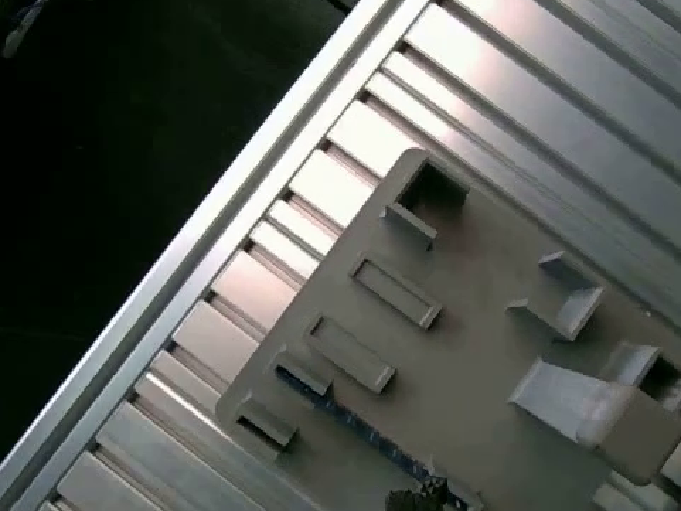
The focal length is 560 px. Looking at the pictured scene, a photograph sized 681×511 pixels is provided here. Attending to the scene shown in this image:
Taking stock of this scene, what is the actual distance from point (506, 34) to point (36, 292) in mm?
1178

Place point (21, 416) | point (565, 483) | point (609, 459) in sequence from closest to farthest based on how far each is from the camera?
1. point (609, 459)
2. point (565, 483)
3. point (21, 416)

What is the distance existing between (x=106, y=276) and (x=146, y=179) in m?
0.225

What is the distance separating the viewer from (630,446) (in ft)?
0.629

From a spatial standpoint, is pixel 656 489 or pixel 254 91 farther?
pixel 254 91

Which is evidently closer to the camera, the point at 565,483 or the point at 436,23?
the point at 565,483

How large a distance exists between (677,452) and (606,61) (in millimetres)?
250

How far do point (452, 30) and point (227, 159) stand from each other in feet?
3.020

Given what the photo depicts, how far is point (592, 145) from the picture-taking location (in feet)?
1.145

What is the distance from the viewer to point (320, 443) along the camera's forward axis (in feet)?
1.102

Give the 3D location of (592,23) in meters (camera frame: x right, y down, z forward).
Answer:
(0.161, -0.149, 0.356)

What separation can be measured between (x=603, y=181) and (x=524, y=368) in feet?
0.421

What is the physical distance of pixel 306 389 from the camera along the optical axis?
1.105 feet

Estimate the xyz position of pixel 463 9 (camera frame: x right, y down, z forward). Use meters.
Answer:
(0.079, -0.158, 0.365)

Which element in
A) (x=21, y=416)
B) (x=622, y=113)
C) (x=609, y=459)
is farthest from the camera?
(x=21, y=416)

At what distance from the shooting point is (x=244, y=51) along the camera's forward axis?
1.252 metres

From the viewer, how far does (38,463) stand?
1.171 ft

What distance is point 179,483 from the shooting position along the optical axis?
346mm

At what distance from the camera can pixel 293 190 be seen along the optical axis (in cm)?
36.1

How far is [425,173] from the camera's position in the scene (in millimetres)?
345

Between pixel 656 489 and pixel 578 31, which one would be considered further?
pixel 578 31

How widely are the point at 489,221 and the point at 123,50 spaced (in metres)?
1.169

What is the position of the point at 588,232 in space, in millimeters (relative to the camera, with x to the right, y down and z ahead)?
(155, -14, 344)
